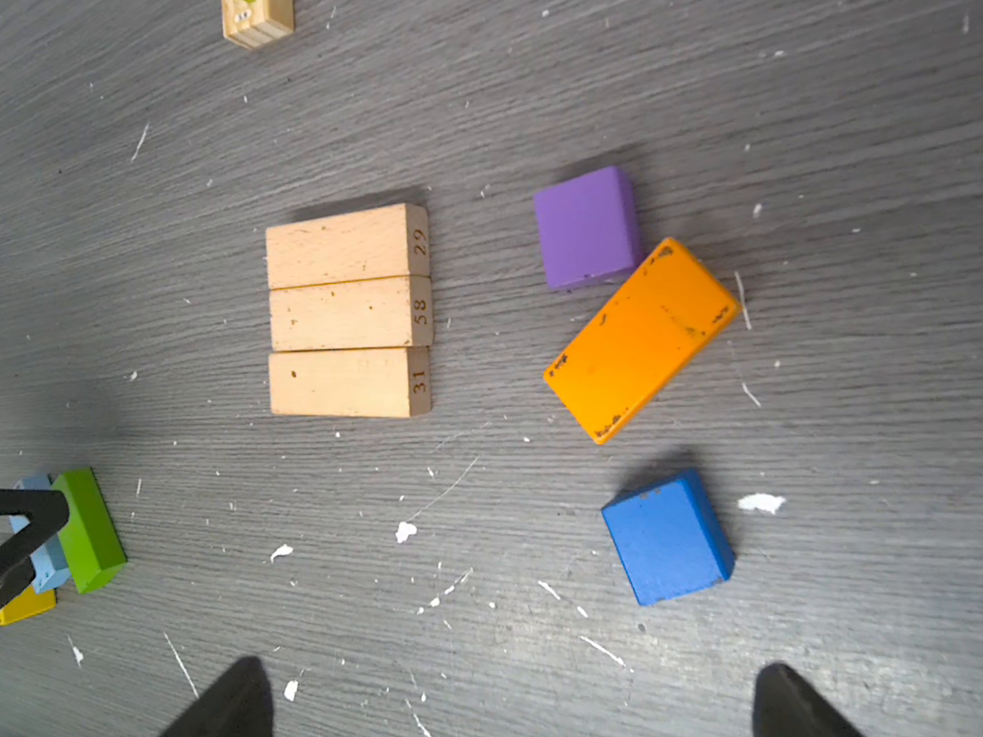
(1) To crop the blue wooden cube at (669, 539) out of the photo while keeping the purple wooden cube at (586, 209), which edge should you trim from: top or bottom?
Solution: Bottom
(2) With y measured upward from the image's bottom edge, which of the purple wooden cube at (586, 209) or the blue wooden cube at (669, 539) comes first when sorting by y ascending?
Solution: The blue wooden cube
(3) Nudging the blue wooden cube at (669, 539) sideways with fingers on its right side in the camera's view: toward the gripper or away from the gripper?
Solution: Toward the gripper
(4) Reading the photo left to right like a line of English text, do you come to the blue wooden cube at (669, 539) after or before the photo's centre?
Solution: After
